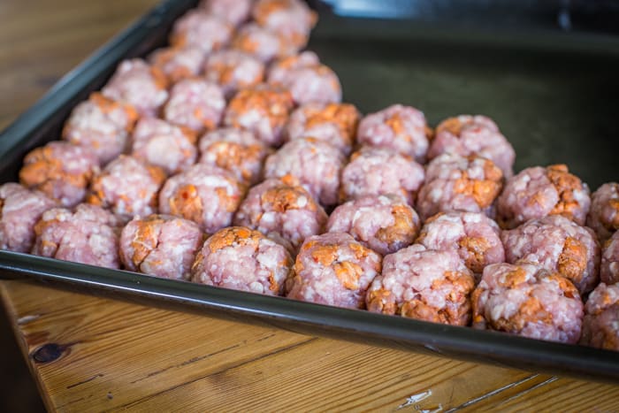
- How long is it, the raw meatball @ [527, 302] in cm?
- 3.9 centimeters
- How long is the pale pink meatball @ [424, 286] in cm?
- 3.6 centimeters
